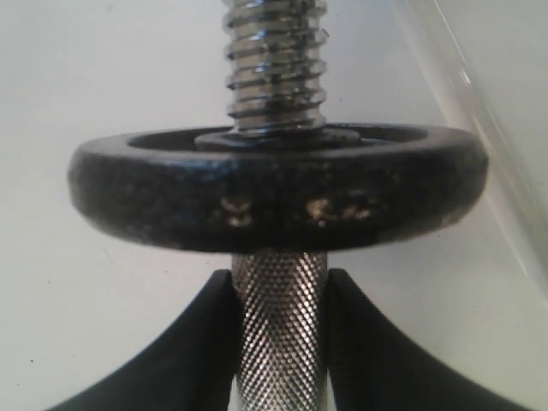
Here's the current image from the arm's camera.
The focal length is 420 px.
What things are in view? Threaded metal dumbbell bar, black ring-shaped collar, dark gripper fingers
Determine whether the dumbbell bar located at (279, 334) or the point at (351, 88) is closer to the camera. the dumbbell bar located at (279, 334)
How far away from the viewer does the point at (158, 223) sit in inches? 2.6 inches
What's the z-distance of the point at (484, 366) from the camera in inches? 6.7 inches
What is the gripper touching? The knurled metal handle, it appears
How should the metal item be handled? Grip its textured section firmly
